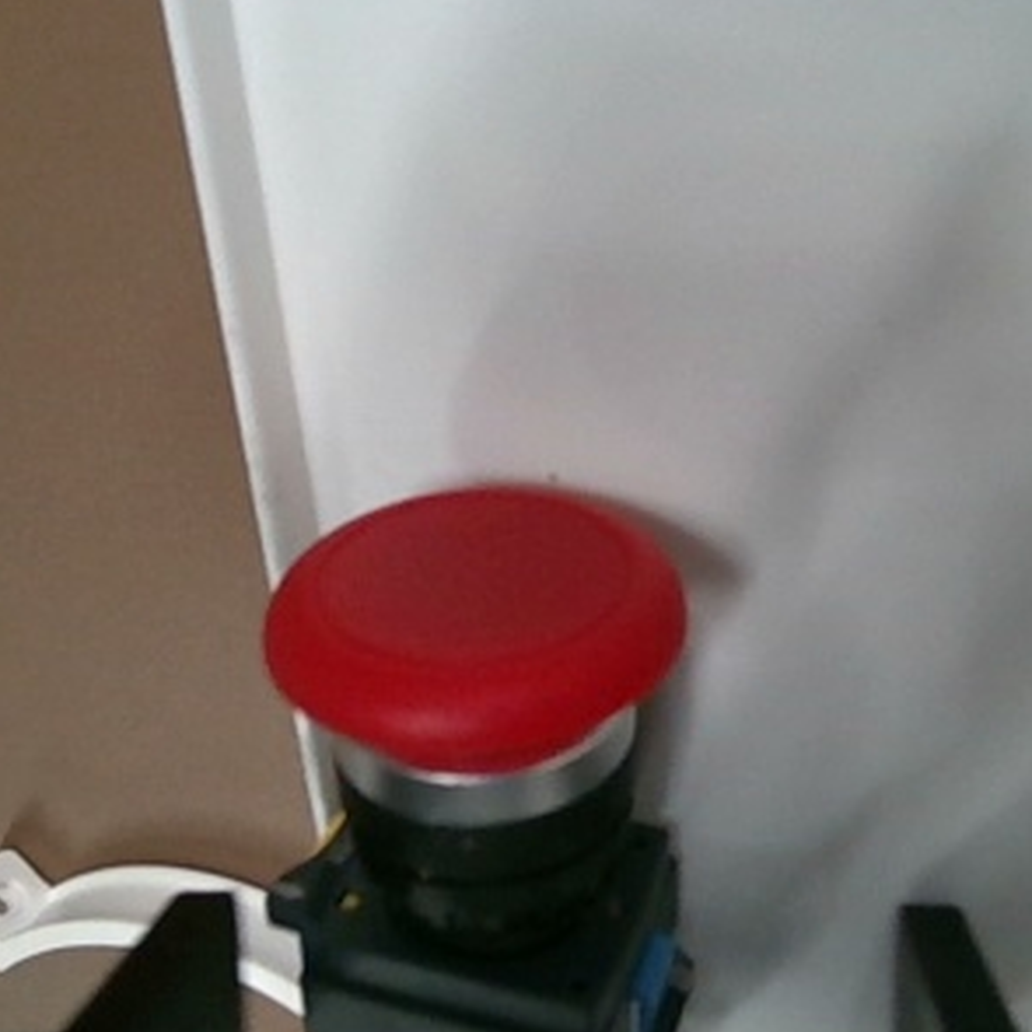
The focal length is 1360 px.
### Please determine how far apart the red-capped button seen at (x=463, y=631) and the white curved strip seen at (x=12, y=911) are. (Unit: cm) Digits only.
29.8

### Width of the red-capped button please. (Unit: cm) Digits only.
5.2

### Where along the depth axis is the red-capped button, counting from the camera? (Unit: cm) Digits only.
16.6

